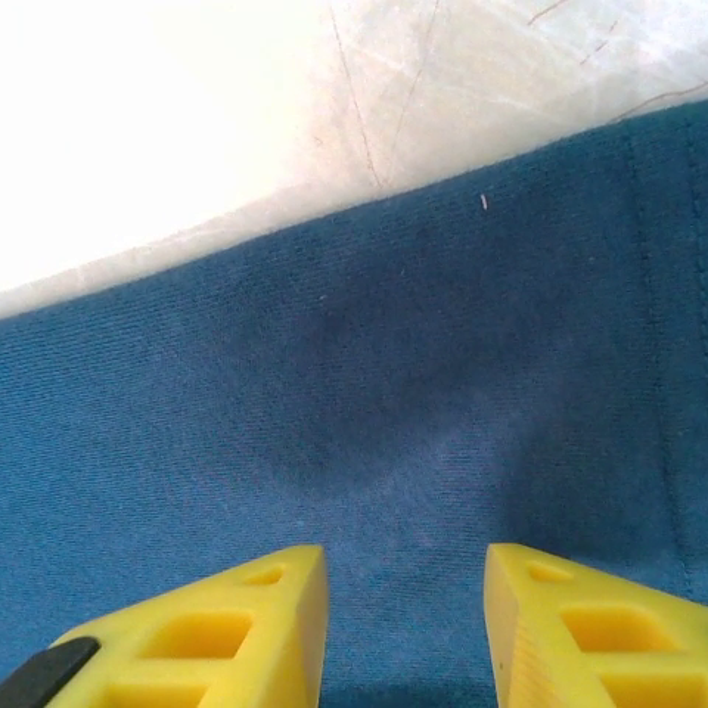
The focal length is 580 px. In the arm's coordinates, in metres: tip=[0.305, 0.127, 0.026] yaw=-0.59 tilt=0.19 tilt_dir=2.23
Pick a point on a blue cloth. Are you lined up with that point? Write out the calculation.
Blue cloth: pixel (605, 369)
Going straight down, the gripper lands at: (418, 512)
Offset right in the image ≈ 0.029 m
Offset up in the image ≈ 0.033 m
Image right, in the arm's axes = (cos(yaw), sin(yaw)) = (cos(-0.59), sin(-0.59)) = (0.831, -0.556)
Image up, in the arm's axes = (-sin(yaw), cos(yaw)) = (0.556, 0.831)
Move = offset right · image right + offset up · image up = 0.029 · (0.831, -0.556) + 0.033 · (0.556, 0.831) = (0.042, 0.011) m
Goal = tip + move = (0.305, 0.127) + (0.042, 0.011) = (0.347, 0.138) m
Distance to move = √(0.042² + 0.011²) = 0.043 m
Lined up (within 0.02 m)? 0.043 ≥ 0.02, so no
